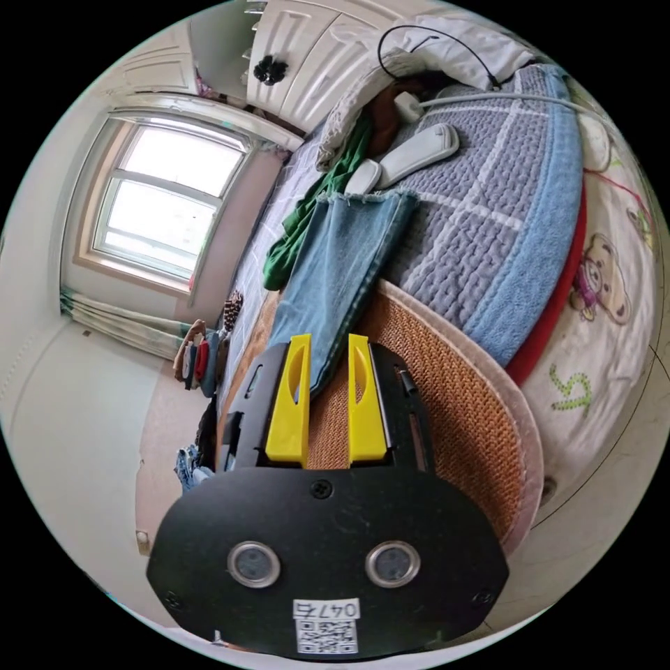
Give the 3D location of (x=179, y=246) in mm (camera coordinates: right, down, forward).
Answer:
(-2806, -1641, 2559)

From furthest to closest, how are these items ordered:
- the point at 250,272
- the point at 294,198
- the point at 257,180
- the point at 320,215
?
the point at 257,180, the point at 250,272, the point at 294,198, the point at 320,215

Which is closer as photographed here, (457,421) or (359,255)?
(457,421)

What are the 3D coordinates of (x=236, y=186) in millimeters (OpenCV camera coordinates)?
(-1516, -2270, 2172)

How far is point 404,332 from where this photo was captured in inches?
10.13

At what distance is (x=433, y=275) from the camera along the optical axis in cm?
23.9

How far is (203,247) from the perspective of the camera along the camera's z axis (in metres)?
2.43

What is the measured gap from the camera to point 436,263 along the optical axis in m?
0.24

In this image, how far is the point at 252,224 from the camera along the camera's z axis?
256.0cm

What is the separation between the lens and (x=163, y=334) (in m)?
2.45

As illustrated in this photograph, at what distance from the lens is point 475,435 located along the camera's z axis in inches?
5.85

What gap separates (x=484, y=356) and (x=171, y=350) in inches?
152.20

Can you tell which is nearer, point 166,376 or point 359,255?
point 359,255

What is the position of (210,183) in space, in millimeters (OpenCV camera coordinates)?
(-2074, -2533, 2176)

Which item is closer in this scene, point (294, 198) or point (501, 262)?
point (501, 262)

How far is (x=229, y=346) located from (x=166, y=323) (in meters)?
2.14

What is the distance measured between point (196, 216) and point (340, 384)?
3.81 meters

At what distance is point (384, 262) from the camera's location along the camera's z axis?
0.29 metres

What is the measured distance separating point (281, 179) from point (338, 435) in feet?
10.57

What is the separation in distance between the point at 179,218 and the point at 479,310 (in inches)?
160.31

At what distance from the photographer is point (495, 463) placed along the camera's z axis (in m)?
0.12

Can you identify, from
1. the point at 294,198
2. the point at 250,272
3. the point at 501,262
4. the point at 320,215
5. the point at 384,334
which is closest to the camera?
the point at 501,262

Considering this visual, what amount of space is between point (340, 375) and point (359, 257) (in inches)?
8.03
